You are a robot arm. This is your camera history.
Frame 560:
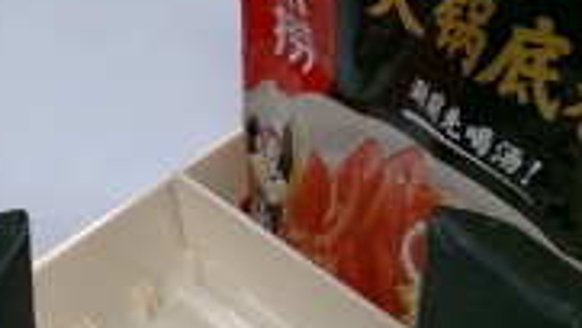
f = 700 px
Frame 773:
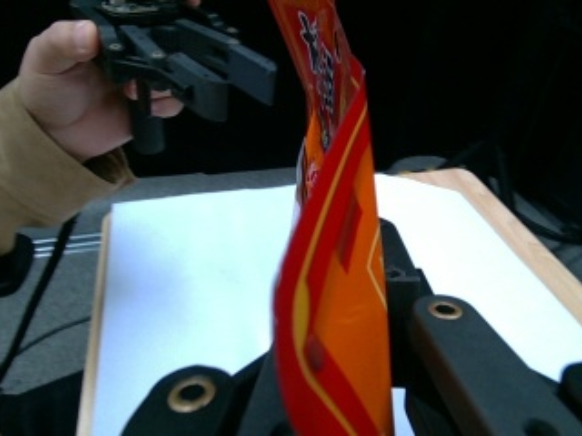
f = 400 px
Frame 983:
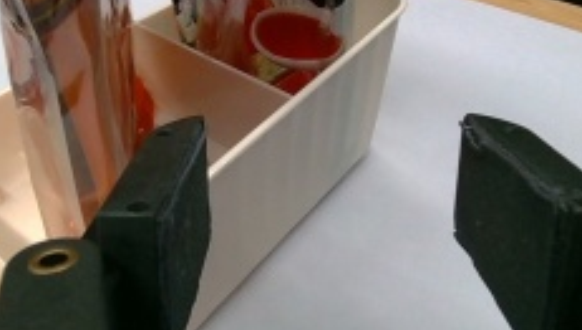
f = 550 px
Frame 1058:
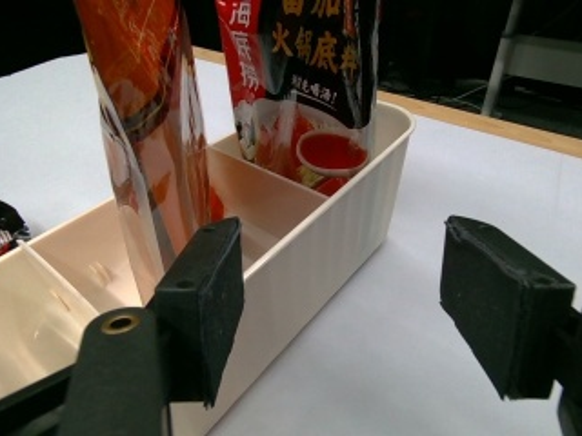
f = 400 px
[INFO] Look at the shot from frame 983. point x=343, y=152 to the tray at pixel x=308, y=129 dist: 5.4 cm
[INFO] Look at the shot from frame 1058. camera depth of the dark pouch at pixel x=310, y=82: 21.1 cm
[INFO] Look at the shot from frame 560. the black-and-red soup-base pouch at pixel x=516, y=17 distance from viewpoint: 15.2 cm
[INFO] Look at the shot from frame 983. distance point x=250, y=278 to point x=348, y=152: 7.5 cm
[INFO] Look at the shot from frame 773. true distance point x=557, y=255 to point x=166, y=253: 153.7 cm
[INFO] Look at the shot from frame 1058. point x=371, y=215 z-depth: 22.8 cm
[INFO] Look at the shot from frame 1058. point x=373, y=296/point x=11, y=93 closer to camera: Point x=373, y=296
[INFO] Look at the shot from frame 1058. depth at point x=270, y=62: 23.9 cm
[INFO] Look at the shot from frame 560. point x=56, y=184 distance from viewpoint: 31.2 cm
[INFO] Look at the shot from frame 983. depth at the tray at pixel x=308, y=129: 20.9 cm
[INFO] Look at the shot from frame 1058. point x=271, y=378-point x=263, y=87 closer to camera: Point x=271, y=378
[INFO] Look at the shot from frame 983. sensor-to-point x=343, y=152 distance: 25.9 cm
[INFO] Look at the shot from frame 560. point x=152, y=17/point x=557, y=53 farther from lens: Point x=152, y=17
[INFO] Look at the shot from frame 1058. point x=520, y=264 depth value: 7.3 cm
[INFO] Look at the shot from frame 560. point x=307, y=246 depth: 22.8 cm
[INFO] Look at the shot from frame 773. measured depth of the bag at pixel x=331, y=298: 6.0 cm
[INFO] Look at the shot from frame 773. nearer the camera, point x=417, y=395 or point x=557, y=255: Point x=417, y=395
